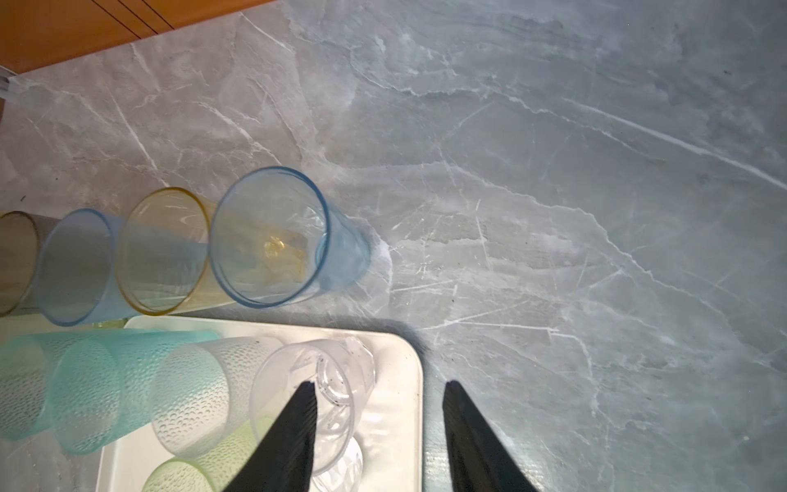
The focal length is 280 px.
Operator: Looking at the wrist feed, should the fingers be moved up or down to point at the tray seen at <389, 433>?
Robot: Down
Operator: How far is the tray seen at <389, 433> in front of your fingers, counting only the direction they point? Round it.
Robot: Around 0.10 m
